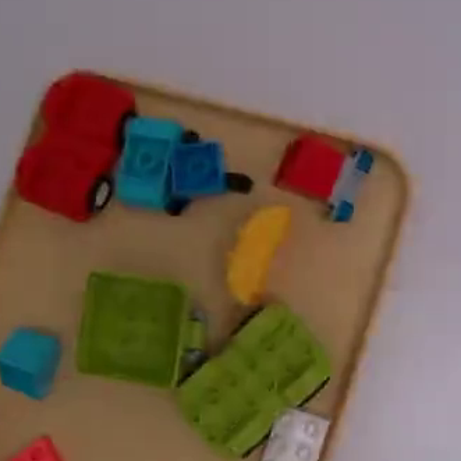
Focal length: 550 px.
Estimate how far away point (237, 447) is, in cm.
32.3
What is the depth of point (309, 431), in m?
0.335
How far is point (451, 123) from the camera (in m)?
0.349
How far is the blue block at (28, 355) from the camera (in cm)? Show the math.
True size ≈ 4.1 cm
Edge pixels: (17, 390), (37, 330)
Apparent size = √((37 − 17)² + (390 − 330)²) = 63 px
Depth = focal length × true size ÷ apparent size = 550 × 4.1 ÷ 63 = 35.8 cm
